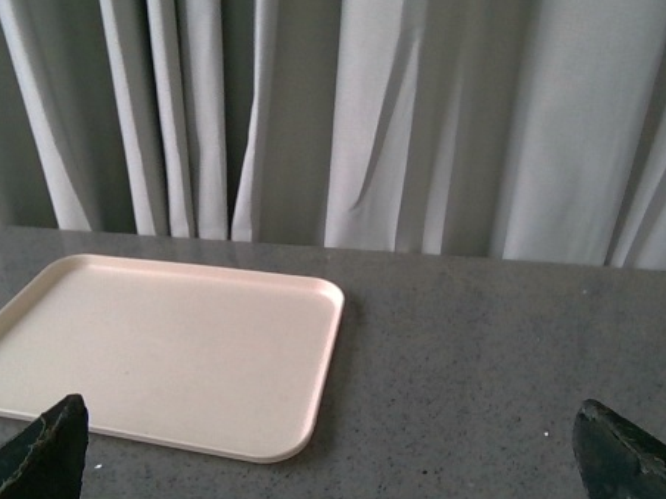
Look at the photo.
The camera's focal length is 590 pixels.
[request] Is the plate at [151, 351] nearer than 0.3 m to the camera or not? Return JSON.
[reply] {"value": false}
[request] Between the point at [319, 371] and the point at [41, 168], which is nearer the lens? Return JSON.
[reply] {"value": "point at [319, 371]"}
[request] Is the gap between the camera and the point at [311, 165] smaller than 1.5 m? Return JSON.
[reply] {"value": true}
